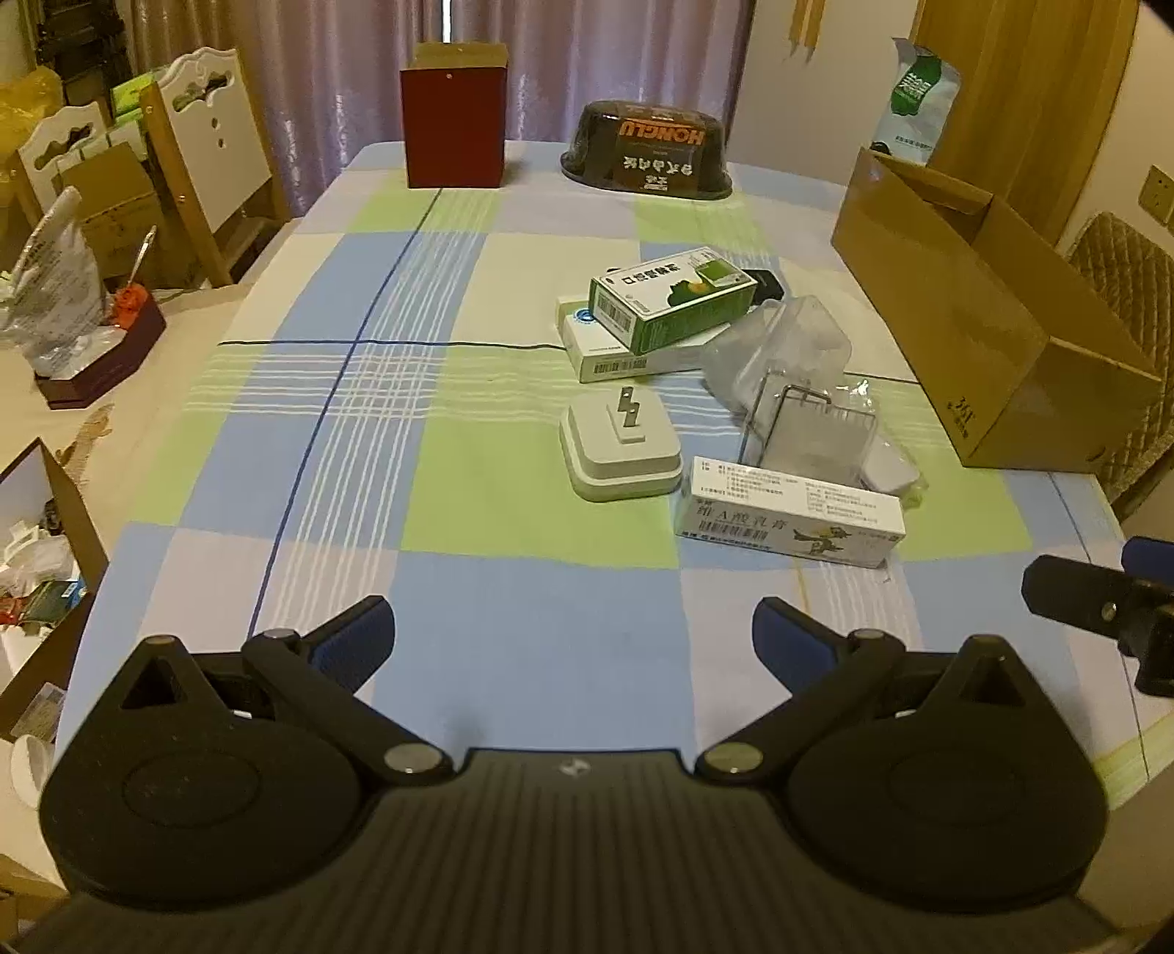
Of the white plug adapter and the green medicine box at <672, 298>, the lower depth value goes to the white plug adapter.
The real width of the white plug adapter is roughly 6 cm.
Between the open cardboard box at <984, 323> and the dark red box at <456, 118>, the one that comes first in depth is the open cardboard box.
Out of the black oval container and the long white ointment box at <793, 522>, closest to the camera is the long white ointment box.
